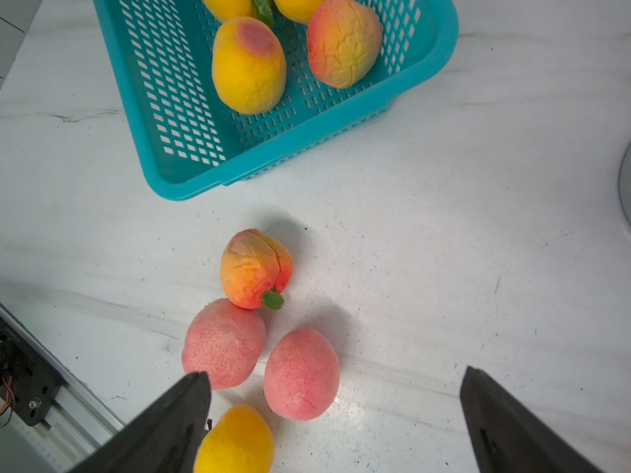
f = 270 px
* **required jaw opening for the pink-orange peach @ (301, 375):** 6.8cm
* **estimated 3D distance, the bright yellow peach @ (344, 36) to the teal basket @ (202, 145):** 17.1cm
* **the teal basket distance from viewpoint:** 27.8cm
